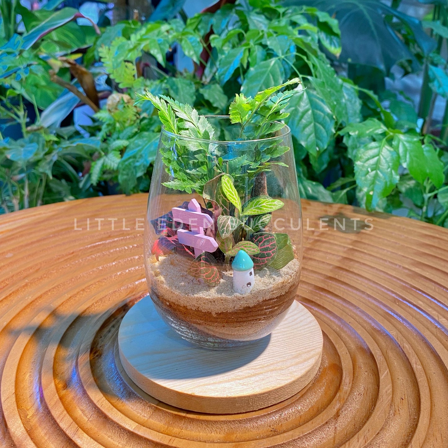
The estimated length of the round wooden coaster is 0.125 meters.
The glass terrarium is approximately 0.095 meters in width.
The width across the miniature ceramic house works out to 0.012 meters.
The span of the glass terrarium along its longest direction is 0.141 meters.
